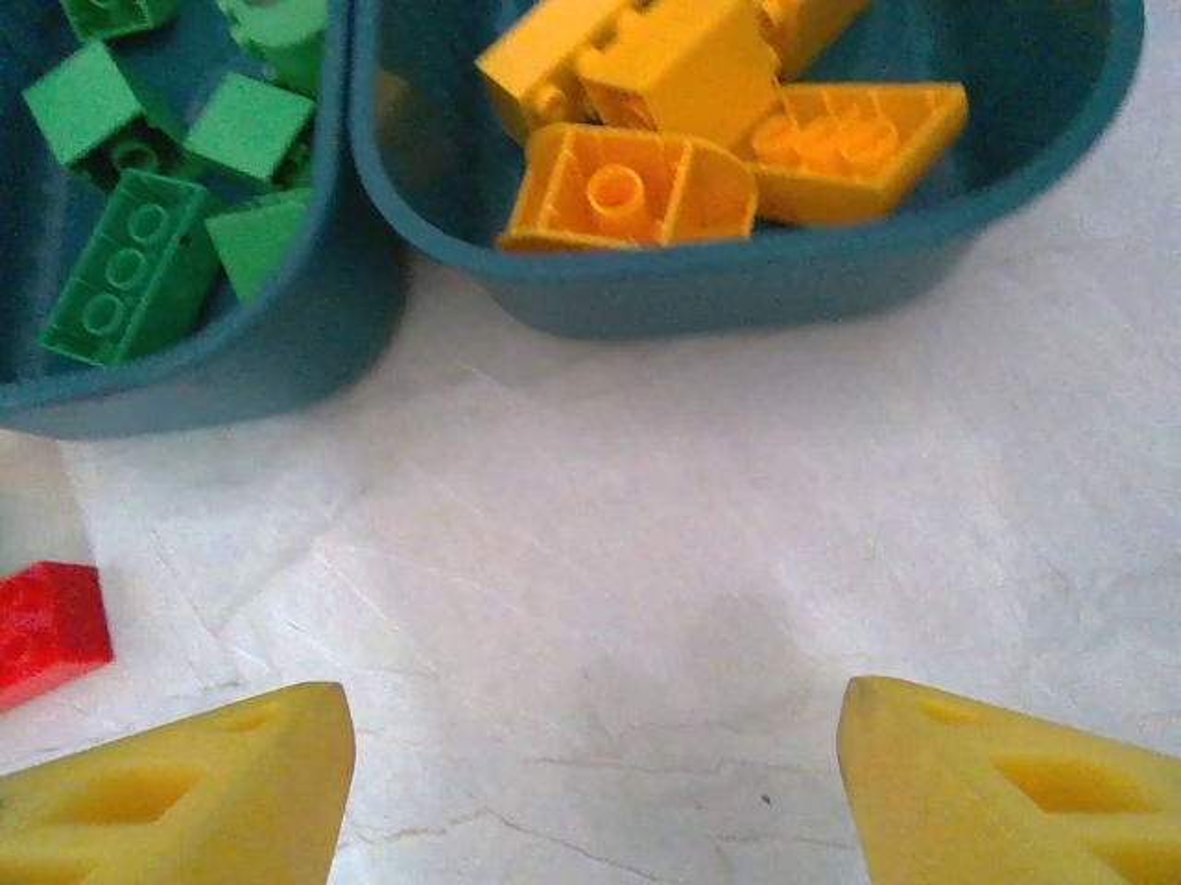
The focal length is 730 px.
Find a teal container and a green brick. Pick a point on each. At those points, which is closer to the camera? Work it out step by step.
Teal container: pixel (1043, 65), depth ≈ 15.9 cm
Green brick: pixel (133, 295), depth ≈ 22.4 cm
Comparison: 15.9 < 22.4
Closer: teal container
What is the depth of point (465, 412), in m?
0.215
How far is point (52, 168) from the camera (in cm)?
26.4
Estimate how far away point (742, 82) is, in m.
0.193
